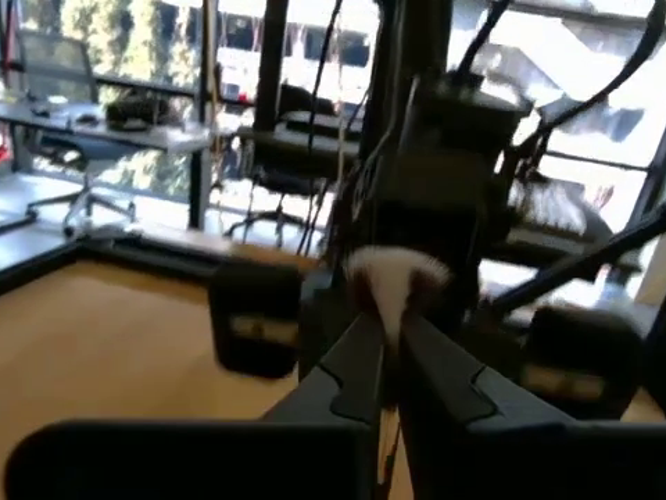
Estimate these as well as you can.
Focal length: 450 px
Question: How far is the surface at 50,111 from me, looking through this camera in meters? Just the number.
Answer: 2.26

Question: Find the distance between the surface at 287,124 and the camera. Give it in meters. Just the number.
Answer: 1.03

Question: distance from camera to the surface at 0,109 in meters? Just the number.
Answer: 2.20

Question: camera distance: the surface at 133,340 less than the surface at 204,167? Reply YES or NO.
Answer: YES

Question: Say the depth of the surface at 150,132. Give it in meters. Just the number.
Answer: 2.05

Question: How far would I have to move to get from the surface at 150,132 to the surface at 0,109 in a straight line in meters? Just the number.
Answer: 0.80

